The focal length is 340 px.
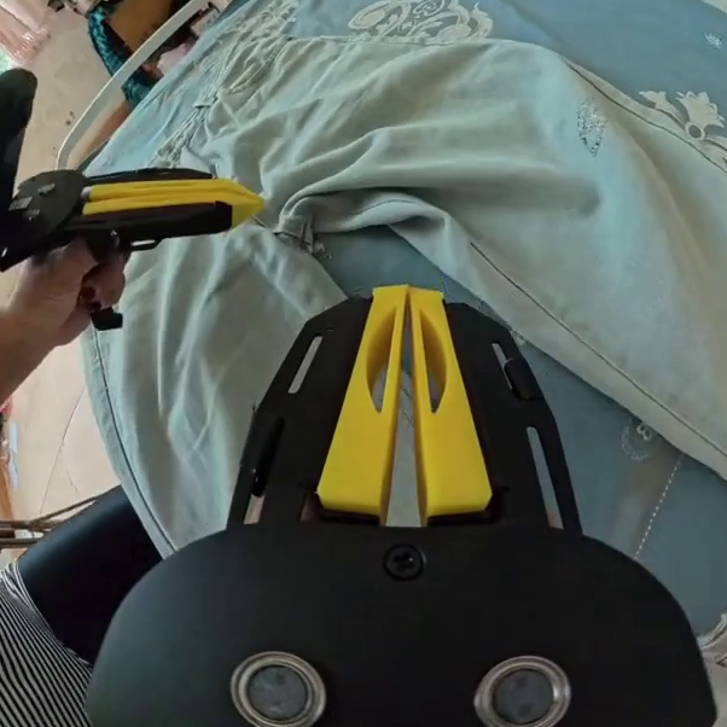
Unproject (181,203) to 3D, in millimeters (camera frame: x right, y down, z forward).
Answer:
(-103, -82, 157)

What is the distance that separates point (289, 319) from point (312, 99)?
0.751 ft

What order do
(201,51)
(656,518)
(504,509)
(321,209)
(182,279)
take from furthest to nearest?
1. (201,51)
2. (182,279)
3. (321,209)
4. (656,518)
5. (504,509)

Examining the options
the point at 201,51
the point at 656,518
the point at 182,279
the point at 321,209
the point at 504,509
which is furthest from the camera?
the point at 201,51

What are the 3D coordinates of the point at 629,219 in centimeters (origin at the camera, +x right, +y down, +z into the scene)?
(17.1, -8.7, 15.8)

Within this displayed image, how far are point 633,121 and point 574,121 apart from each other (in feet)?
0.24

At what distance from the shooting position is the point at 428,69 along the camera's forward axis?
23.4 centimetres

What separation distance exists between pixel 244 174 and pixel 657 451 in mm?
406

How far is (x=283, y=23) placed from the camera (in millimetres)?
372

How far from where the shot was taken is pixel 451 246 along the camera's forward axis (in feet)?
0.73

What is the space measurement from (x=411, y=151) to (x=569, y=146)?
130mm

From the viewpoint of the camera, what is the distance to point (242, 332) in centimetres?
26.5

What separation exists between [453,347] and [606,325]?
0.15 meters

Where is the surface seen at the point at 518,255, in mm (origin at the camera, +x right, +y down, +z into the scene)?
(105, -71, 204)

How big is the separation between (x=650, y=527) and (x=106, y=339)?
535 mm

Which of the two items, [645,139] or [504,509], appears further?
[645,139]

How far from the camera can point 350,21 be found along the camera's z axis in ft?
1.03

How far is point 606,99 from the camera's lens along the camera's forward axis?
0.18m

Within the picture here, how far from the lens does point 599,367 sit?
0.17 m

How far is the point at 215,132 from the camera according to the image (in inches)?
13.35

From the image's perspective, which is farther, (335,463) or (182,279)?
(182,279)

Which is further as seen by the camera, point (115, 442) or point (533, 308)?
point (115, 442)

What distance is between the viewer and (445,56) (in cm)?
22.8
